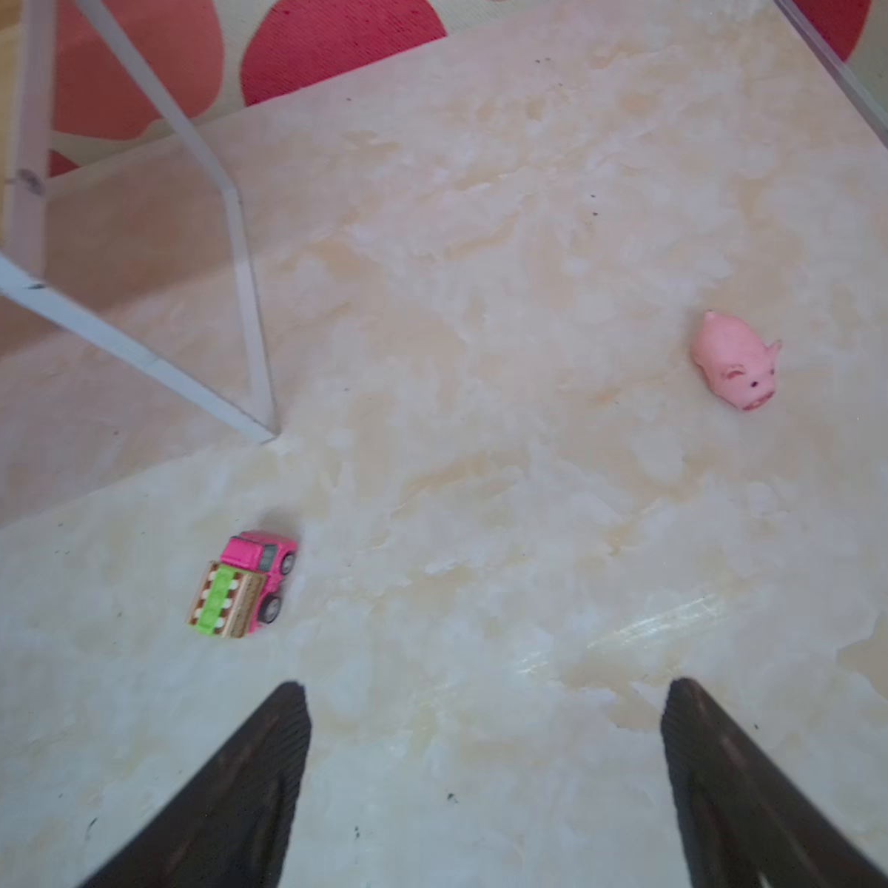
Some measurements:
If the pink car had been mistakenly moved to exactly where the pink pig is, which way would it need to go back in the image, right or left?
left
Working left-to-right across the frame, which of the pink pig and the pink car gets handled last, the pink pig or the pink car?
the pink pig
Scanning this photo from top to bottom, which of the pink pig or the pink car do you reach last?
the pink car
